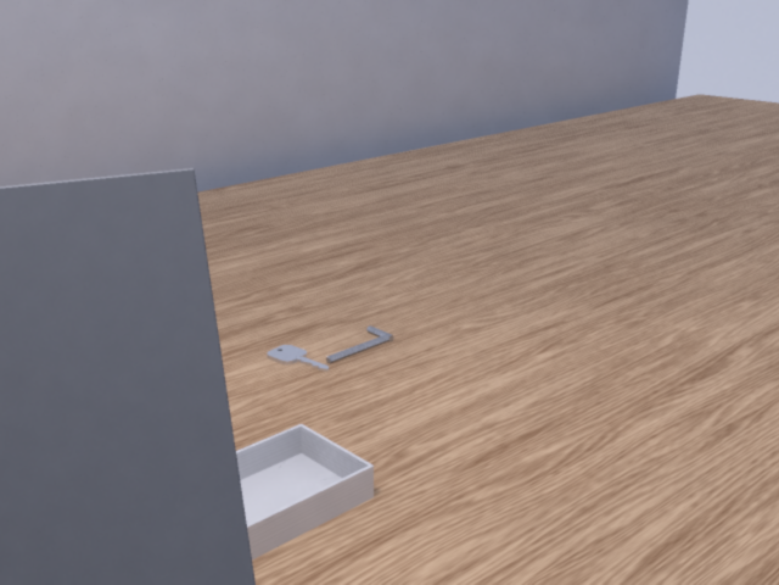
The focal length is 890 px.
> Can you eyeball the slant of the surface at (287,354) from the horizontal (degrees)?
0
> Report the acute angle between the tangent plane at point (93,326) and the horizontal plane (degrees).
68
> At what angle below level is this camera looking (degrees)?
21
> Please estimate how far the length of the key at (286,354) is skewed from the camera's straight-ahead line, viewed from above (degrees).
53
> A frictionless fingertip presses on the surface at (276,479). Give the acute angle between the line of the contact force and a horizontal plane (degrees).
90
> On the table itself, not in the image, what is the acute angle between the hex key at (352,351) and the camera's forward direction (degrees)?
44
